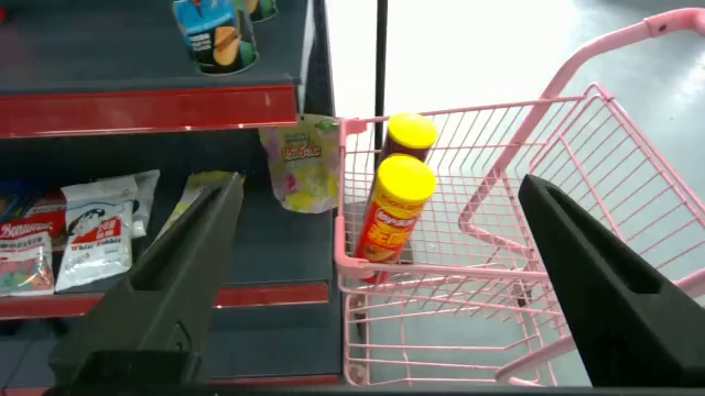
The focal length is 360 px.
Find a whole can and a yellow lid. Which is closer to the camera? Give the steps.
Whole can: pixel (404, 185), depth ≈ 39.7 cm
Yellow lid: pixel (412, 130), depth ≈ 47.1 cm
Depths: 39.7 < 47.1
Closer to the camera: whole can
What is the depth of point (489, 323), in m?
1.108
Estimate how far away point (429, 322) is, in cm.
111.1
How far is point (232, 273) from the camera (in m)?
0.665
